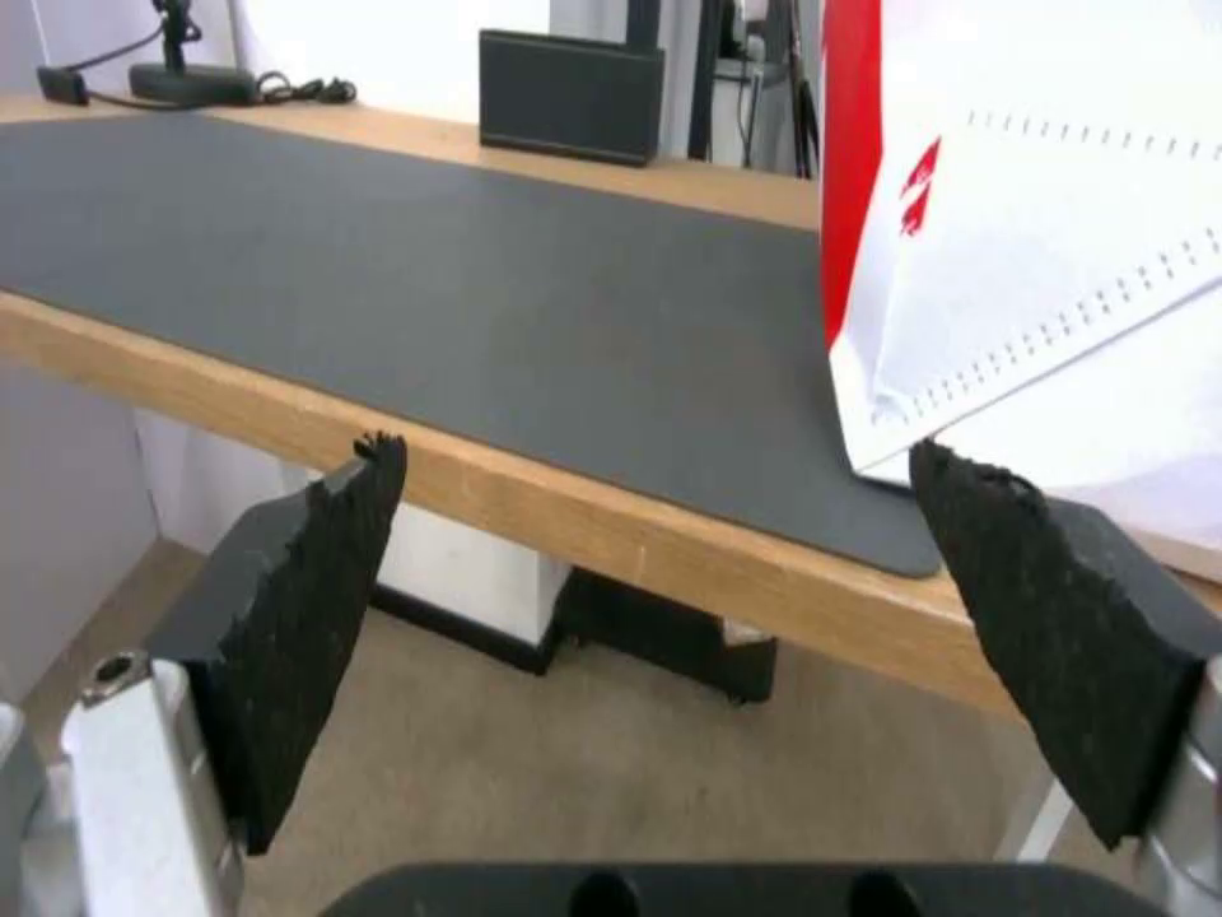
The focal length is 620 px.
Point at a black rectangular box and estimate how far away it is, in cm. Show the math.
Position in the image: (567, 97)
Edge pixels: (480, 87), (660, 108)
Apparent span = sqrt((660 - 480)^2 + (108 - 87)^2) = 181 px
Physical span ≈ 21.3 cm
Depth = focal length * physical span / apparent span = 620 * 21.3 / 181 = 73.0 cm
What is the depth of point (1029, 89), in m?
0.190
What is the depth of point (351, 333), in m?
0.324
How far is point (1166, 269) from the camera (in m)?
0.185
